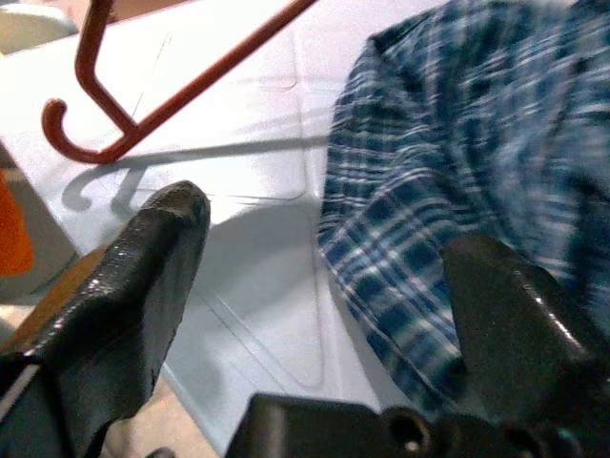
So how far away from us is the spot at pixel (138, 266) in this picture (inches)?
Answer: about 2.5 inches
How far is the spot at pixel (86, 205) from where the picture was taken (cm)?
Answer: about 23.3 centimeters
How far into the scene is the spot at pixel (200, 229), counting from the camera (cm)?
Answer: about 8.8 centimeters
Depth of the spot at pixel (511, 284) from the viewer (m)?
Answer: about 0.074 meters
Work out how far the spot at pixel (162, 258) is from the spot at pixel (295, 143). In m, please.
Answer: about 0.204 meters
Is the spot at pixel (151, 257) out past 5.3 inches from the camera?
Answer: no
